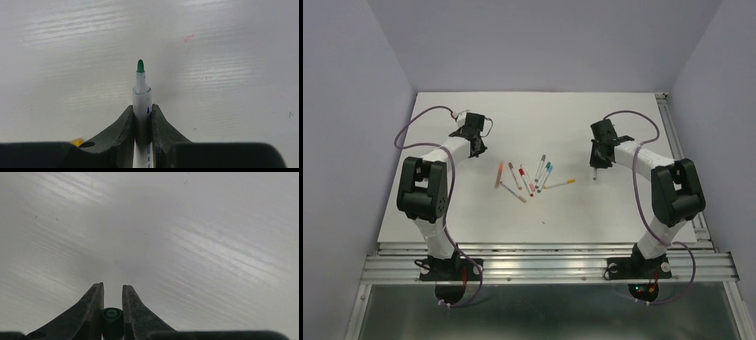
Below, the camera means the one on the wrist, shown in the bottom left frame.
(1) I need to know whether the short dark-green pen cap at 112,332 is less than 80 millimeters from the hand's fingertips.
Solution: yep
